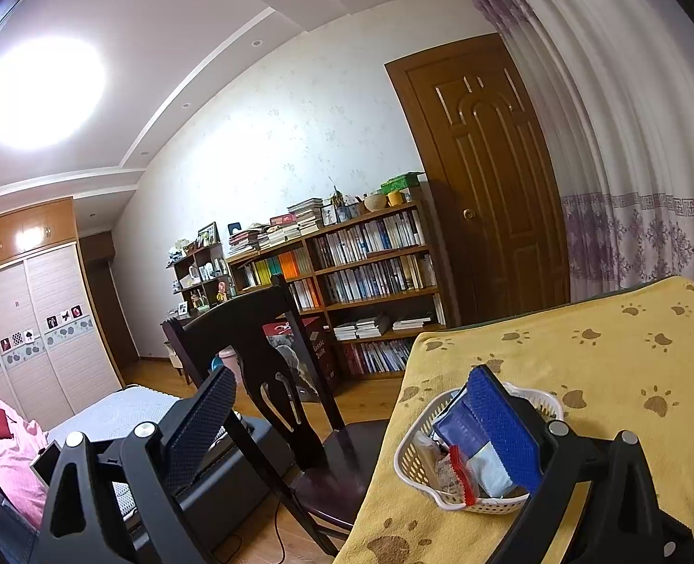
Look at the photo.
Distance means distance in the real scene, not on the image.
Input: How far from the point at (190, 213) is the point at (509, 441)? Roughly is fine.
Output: 333 cm
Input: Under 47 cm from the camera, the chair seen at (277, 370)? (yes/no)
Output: no
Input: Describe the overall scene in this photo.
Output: This is an indoor room with a wooden floor, pale walls and a bright ceiling light. A full bookshelf stands near a wooden door, with a bed and a wardrobe over on the left. In the foreground are a dark wooden chair and a yellow paw-print cloth with a white basket of small items on it, and gripper parts show along the bottom.
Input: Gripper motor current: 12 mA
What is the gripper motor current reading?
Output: 12 mA
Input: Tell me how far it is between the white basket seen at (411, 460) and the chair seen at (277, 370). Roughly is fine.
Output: 55 cm
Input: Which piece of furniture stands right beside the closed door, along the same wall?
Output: A bookshelf
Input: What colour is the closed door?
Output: Brown
